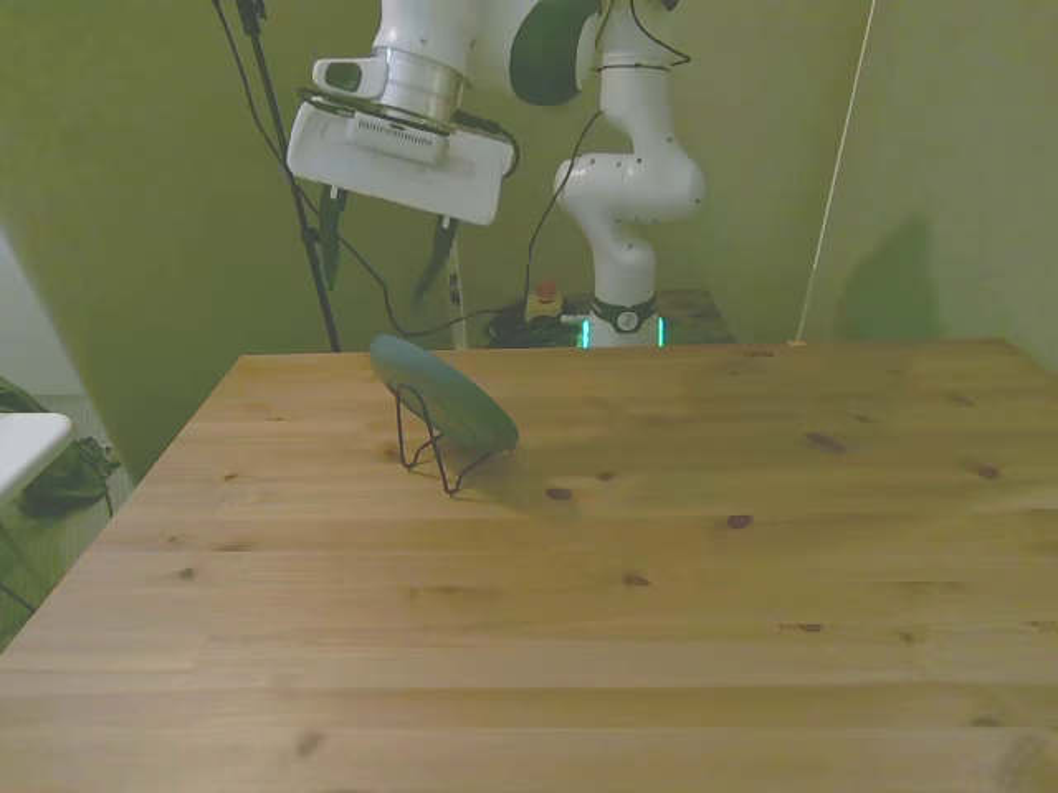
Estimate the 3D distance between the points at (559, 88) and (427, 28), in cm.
13.7
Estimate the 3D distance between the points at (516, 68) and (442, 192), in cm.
13.7
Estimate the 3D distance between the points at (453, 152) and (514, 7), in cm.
14.4
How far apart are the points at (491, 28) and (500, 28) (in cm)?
0.8
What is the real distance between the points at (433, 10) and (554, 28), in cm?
11.2
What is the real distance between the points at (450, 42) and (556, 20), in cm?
10.1
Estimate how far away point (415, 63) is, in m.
0.550
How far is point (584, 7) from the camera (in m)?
0.604
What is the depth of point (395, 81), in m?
0.555
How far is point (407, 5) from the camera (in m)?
0.541
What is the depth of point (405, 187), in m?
0.605
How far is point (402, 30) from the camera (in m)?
0.546
